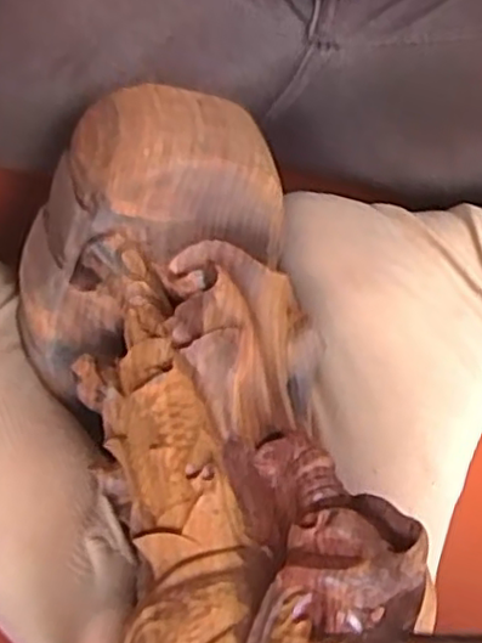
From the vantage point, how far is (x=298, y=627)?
0.473 ft

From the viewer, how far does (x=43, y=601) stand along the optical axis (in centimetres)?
21.0

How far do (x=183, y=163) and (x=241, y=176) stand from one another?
18 millimetres

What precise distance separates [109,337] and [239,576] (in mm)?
119

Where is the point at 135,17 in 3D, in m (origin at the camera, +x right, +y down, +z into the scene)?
(-0.034, -0.104, 0.279)

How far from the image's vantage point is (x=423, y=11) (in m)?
0.301

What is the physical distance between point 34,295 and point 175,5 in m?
0.116

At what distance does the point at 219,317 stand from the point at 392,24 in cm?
17.0

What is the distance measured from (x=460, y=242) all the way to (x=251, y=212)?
0.279ft

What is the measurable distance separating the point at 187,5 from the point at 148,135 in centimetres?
7.7

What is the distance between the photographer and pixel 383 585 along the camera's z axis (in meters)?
0.147

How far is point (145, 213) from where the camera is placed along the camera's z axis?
0.788ft

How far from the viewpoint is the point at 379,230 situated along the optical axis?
28.5 centimetres

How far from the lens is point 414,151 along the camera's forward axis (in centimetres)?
33.7

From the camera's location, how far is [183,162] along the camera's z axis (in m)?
0.237

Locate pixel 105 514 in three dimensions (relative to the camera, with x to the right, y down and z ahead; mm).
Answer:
(-36, 54, 215)

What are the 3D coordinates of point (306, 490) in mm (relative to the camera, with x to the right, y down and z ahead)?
(15, 37, 165)

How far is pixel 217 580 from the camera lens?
168 mm
